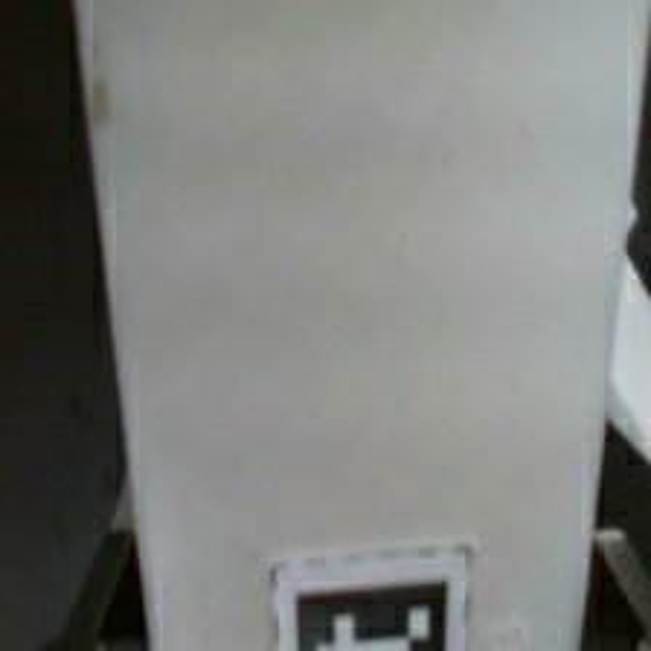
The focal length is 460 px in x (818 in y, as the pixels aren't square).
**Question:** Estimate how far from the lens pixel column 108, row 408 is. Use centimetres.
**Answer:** 22.6 cm

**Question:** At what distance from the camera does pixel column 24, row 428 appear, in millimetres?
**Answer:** 222 mm

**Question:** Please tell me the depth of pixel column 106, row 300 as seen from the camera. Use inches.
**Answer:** 8.5 in

